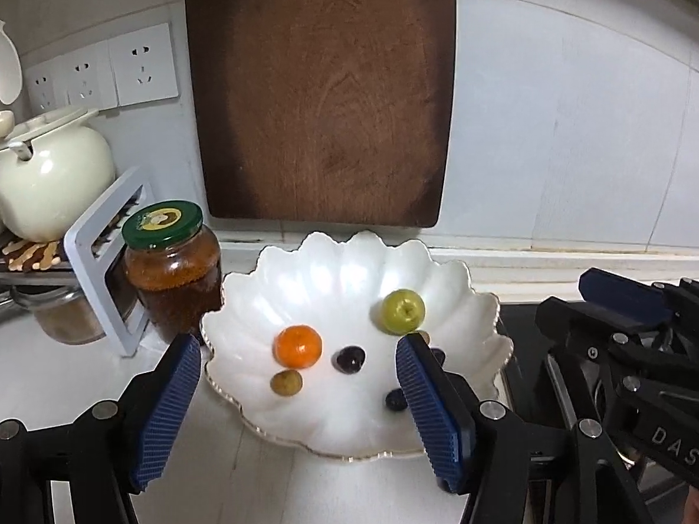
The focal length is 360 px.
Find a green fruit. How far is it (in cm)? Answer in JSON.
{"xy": [402, 310], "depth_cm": 35.2}
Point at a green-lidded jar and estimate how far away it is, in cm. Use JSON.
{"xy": [171, 269], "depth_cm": 32.1}
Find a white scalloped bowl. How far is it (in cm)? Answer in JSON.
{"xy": [455, 281], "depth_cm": 37.0}
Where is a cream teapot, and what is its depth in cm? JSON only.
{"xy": [48, 174], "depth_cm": 29.8}
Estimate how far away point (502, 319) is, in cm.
37.7
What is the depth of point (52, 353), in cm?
37.0
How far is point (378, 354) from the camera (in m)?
0.353
